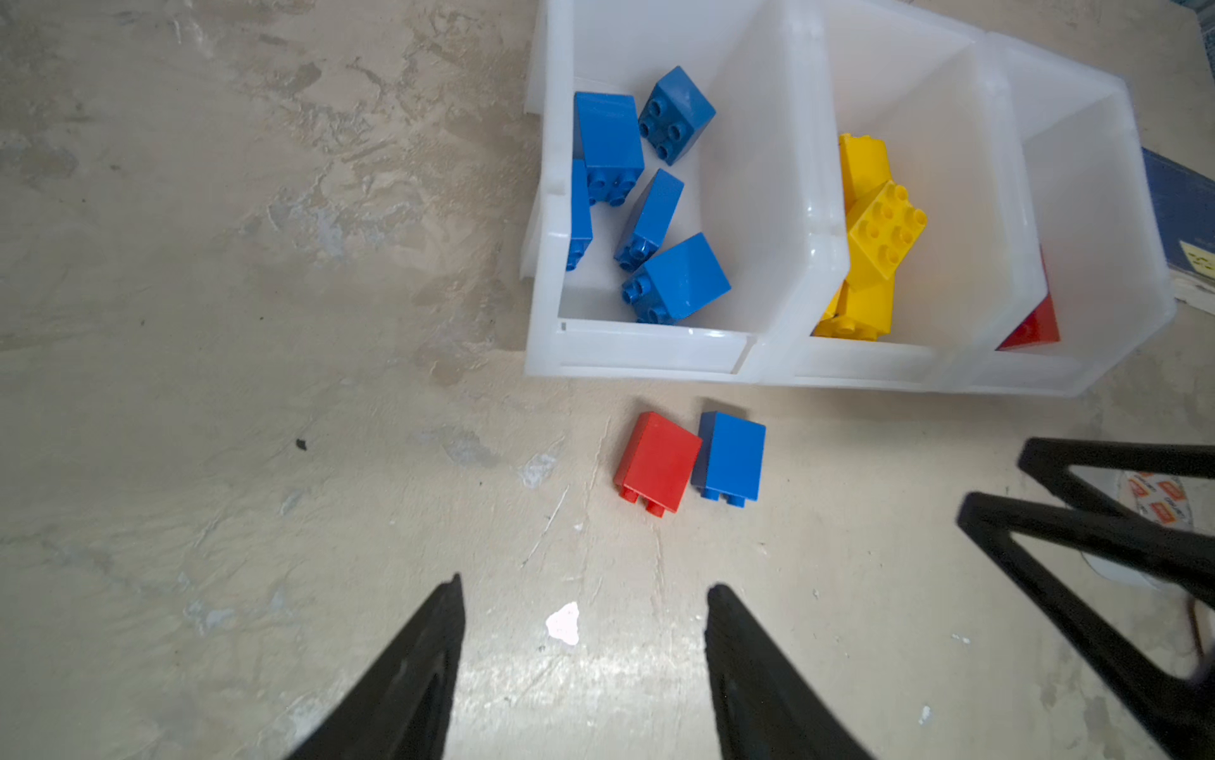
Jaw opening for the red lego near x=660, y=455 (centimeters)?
It measures about 3.6 cm.
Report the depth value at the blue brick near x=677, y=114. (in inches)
About 9.1 in.
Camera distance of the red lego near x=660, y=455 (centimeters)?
21.5 cm or so.
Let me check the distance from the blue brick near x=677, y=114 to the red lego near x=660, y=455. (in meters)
roughly 0.170 m
